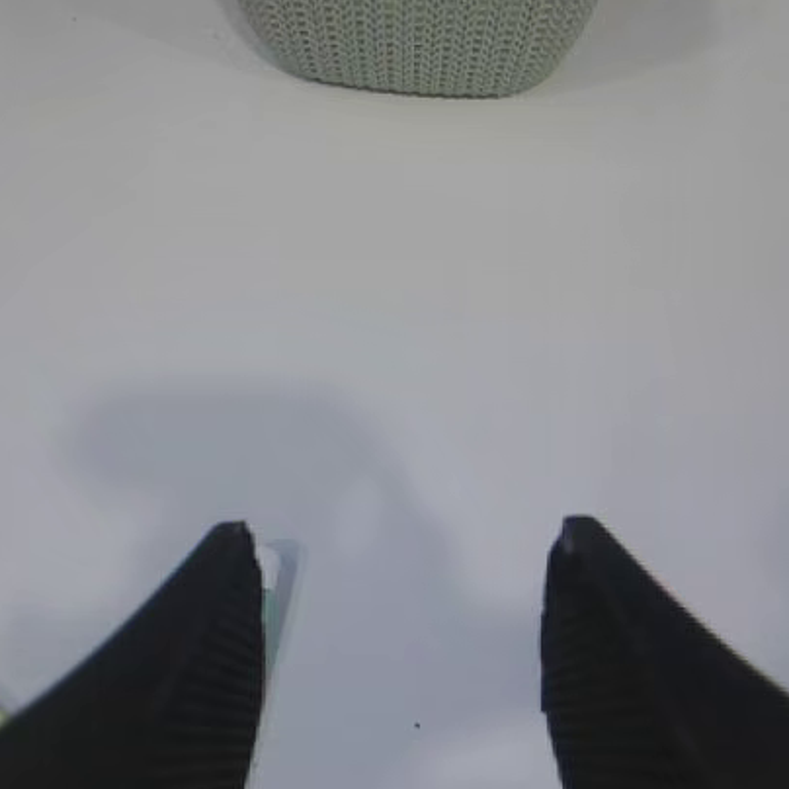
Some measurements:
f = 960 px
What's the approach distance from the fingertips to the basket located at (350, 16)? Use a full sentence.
In the pointing direction, the distance still to close between the jaws and the basket located at (350, 16) is 25.4 centimetres.

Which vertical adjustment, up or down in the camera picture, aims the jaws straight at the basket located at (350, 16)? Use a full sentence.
The gripper, to aim squarely at the basket located at (350, 16), must move in the image up.

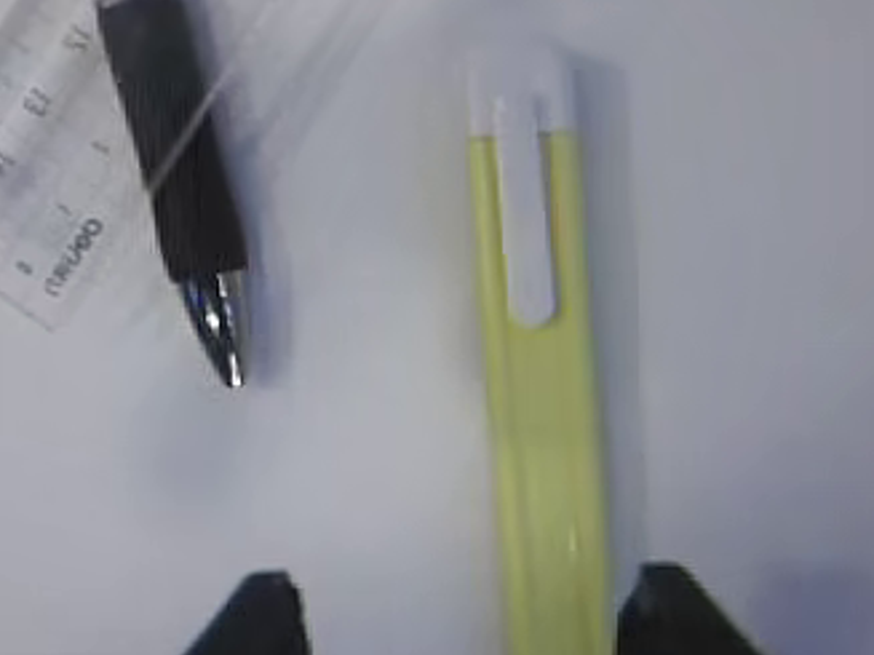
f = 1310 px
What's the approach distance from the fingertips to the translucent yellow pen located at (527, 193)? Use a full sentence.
In the pointing direction, the distance still to close between the jaws and the translucent yellow pen located at (527, 193) is 6.2 centimetres.

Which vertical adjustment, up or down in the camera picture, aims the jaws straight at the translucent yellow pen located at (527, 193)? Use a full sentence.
The gripper, to aim squarely at the translucent yellow pen located at (527, 193), must move in the image up.

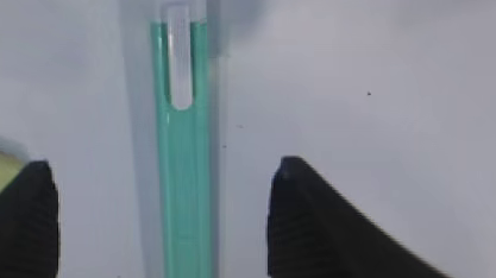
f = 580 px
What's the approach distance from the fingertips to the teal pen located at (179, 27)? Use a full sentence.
In the pointing direction, the distance still to close between the jaws and the teal pen located at (179, 27) is 4.4 centimetres.

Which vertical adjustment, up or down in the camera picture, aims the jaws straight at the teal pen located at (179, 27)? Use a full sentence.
The gripper, to aim squarely at the teal pen located at (179, 27), must move in the image up.

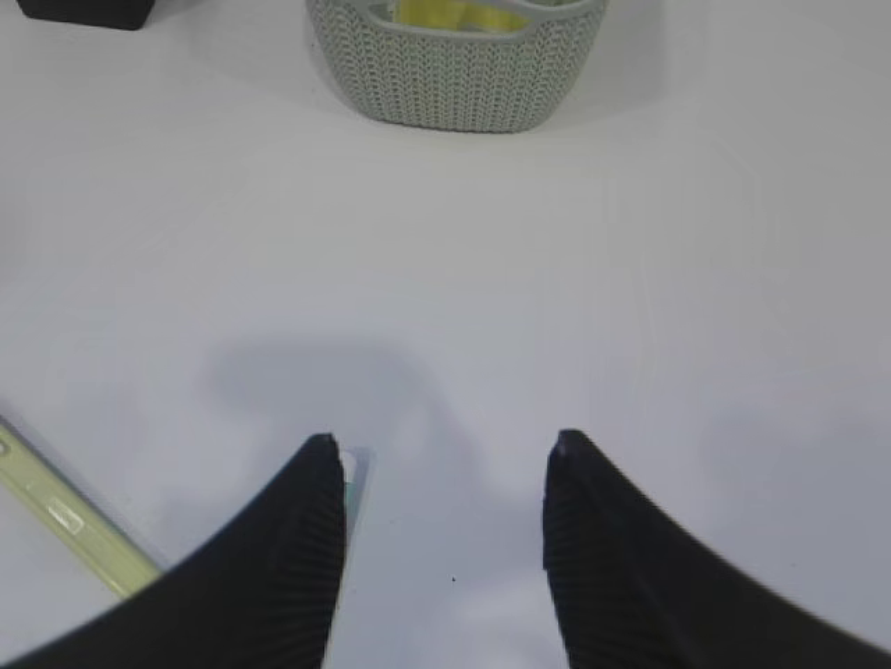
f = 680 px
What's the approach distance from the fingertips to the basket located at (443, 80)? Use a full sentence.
In the pointing direction, the distance still to close between the jaws and the basket located at (443, 80) is 25.4 centimetres.

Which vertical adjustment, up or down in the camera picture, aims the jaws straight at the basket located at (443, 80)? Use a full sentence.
The gripper, to aim squarely at the basket located at (443, 80), must move in the image up.

